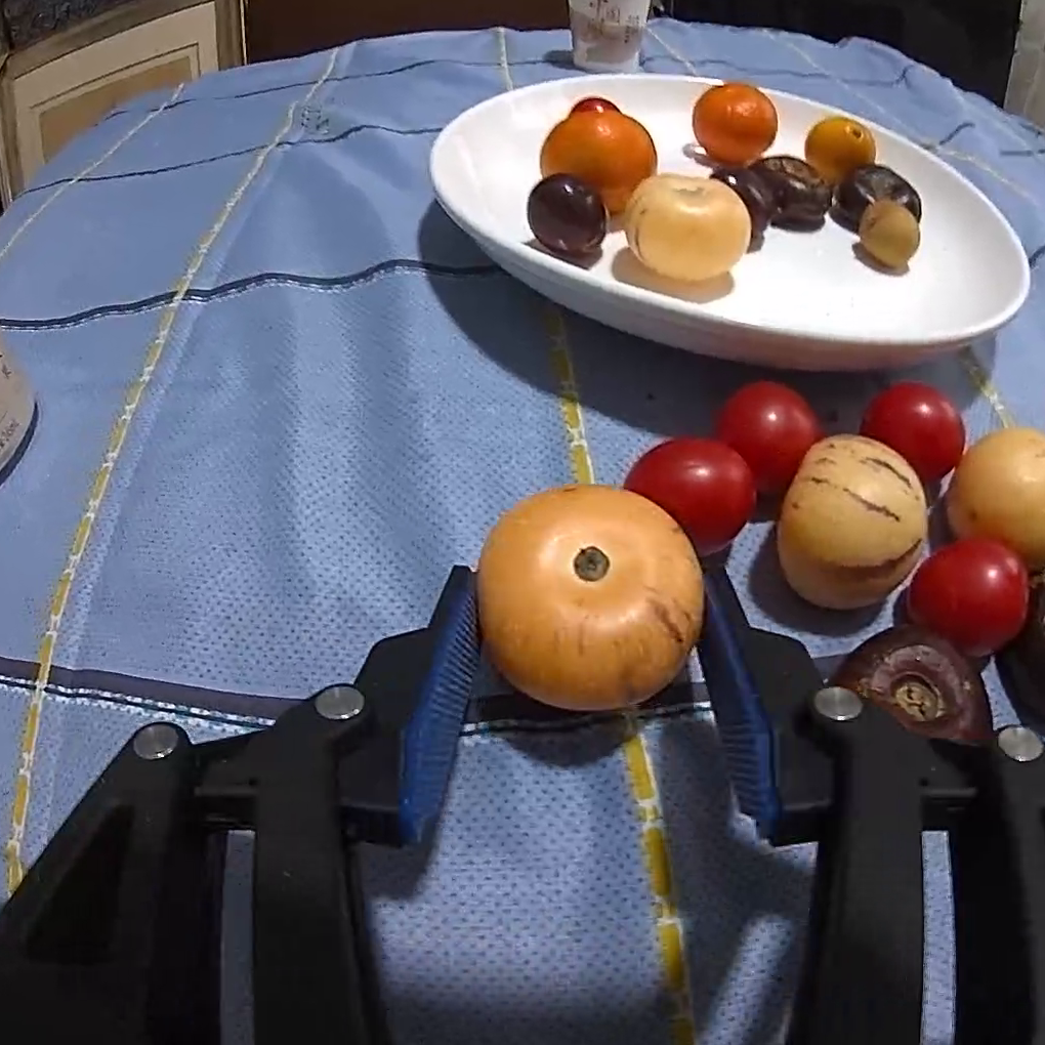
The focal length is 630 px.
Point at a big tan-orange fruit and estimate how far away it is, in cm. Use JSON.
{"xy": [586, 575], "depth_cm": 10.6}
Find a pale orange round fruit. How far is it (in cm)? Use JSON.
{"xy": [735, 117], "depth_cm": 28.2}
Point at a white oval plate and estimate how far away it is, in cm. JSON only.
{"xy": [802, 301], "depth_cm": 21.8}
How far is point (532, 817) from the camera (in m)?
0.11
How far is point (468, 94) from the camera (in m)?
0.40
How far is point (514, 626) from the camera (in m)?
0.10
